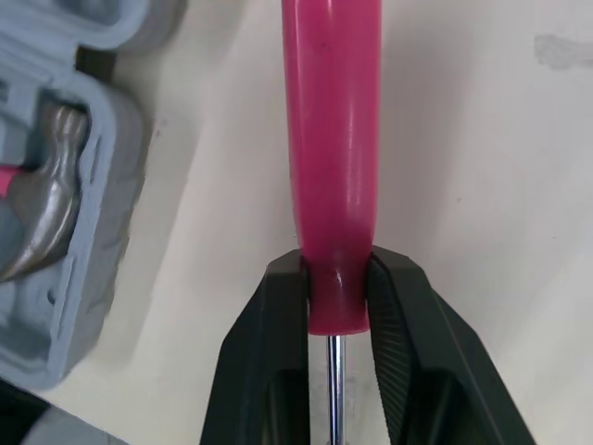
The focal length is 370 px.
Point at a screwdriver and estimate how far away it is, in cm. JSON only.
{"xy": [332, 36], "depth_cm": 7.5}
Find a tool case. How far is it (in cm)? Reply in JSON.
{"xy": [42, 78], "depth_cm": 11.1}
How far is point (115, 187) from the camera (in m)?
0.119
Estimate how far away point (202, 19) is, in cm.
11.3
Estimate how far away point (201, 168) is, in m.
0.125
